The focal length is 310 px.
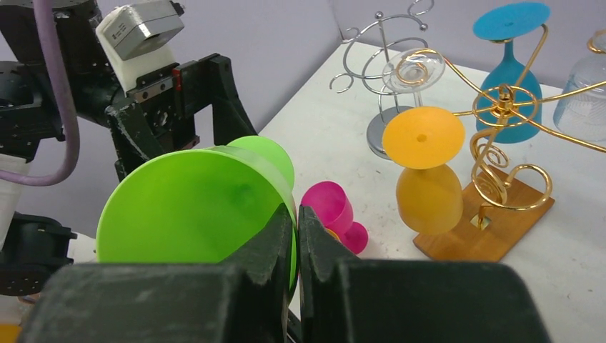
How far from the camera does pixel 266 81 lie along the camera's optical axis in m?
0.891

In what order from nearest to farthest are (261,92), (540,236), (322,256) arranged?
(322,256)
(540,236)
(261,92)

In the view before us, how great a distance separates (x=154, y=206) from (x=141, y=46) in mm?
147

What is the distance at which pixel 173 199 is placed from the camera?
0.145 metres

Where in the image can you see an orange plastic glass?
(427, 193)

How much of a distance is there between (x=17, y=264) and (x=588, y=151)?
2.986ft

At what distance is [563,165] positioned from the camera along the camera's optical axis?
1.827ft

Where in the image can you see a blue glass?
(509,64)

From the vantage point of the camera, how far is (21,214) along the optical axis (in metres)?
0.438

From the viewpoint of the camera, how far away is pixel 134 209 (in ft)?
0.428

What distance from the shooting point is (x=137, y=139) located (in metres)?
0.231

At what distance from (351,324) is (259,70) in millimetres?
890

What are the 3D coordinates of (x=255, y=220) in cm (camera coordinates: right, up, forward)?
(-2.4, -2.7, 16.7)

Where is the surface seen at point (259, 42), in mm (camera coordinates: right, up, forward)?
(-109, 343, 825)

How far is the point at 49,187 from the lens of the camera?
0.643 meters

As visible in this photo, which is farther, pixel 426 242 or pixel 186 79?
pixel 426 242

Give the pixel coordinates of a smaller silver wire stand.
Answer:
(386, 131)

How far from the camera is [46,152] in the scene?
612 millimetres

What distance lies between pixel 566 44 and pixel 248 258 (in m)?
0.763

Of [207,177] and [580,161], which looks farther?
[580,161]
